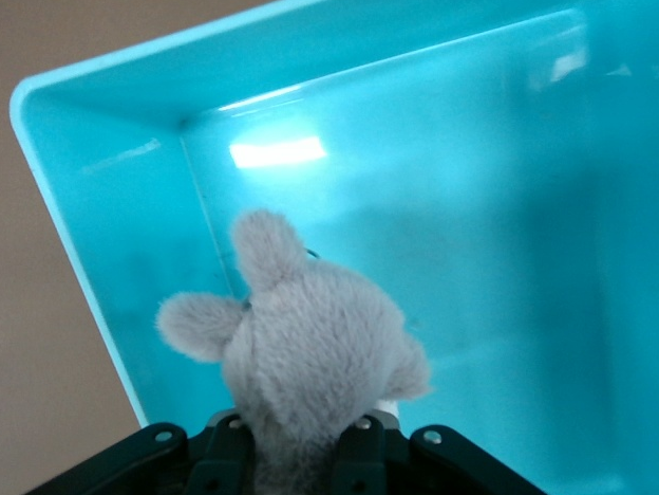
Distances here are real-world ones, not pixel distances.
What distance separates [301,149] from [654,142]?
167 mm

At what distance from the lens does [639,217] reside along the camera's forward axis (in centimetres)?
19.4

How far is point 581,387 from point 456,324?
0.299ft

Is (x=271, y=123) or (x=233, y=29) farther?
(x=271, y=123)

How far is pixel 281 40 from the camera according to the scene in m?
0.151

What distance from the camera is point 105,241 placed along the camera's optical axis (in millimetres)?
168

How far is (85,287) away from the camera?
0.512ft

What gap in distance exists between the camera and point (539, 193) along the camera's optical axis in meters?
0.225

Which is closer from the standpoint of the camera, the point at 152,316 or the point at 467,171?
the point at 152,316

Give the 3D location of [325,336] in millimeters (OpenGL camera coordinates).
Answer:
(-1, -25, -115)

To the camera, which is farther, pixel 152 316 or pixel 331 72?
pixel 331 72

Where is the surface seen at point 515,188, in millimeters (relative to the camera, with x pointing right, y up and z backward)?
(104, 33, -226)

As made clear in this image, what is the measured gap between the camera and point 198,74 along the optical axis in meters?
0.166

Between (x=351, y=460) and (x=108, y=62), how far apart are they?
0.461 feet

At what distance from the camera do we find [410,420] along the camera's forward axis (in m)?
0.274

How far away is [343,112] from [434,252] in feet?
0.312

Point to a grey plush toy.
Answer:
[311, 345]

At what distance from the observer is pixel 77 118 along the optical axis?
16.3 centimetres
